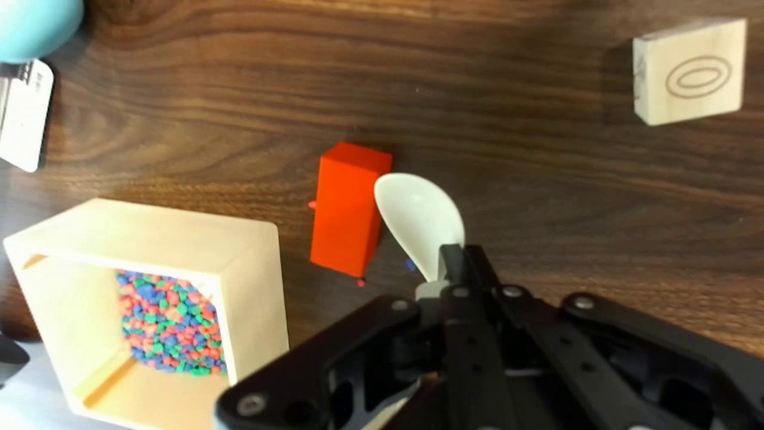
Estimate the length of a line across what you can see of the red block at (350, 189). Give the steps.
Physical span: about 6.4 cm
Endpoints: (332, 269), (360, 146)
Apparent span = sqrt((360 - 332)^2 + (269 - 146)^2) = 126 px
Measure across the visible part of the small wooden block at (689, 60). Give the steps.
Physical span: about 3.4 cm
Endpoints: (683, 25), (700, 118)
Apparent span = sqrt((700 - 683)^2 + (118 - 25)^2) = 95 px
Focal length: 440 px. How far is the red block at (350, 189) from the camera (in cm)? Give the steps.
Distance from the camera = focal length * physical span / apparent span = 440 * 6.4 / 126 = 22.3 cm
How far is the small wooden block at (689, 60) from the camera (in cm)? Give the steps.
Distance from the camera = focal length * physical span / apparent span = 440 * 3.4 / 95 = 15.7 cm
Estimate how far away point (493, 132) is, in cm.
20.7
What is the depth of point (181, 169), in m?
0.258
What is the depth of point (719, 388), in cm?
9.4
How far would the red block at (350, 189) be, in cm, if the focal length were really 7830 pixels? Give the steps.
Distance from the camera = focal length * physical span / apparent span = 7830 * 6.4 / 126 = 397.7 cm
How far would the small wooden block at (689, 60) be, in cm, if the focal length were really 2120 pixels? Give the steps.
Distance from the camera = focal length * physical span / apparent span = 2120 * 3.4 / 95 = 75.9 cm
